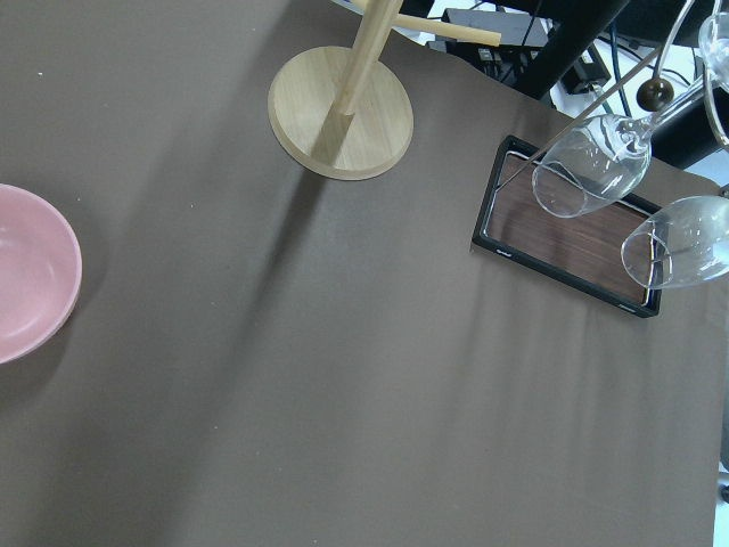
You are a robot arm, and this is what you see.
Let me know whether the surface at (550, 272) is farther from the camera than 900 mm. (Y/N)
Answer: N
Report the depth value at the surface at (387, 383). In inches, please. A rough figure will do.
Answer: approximately 18 in
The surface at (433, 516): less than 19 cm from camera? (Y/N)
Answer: N
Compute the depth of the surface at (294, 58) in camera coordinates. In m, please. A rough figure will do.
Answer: approximately 0.54 m
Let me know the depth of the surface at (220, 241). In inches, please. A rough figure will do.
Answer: approximately 18 in
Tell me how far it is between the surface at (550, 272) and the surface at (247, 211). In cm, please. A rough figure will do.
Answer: approximately 31 cm
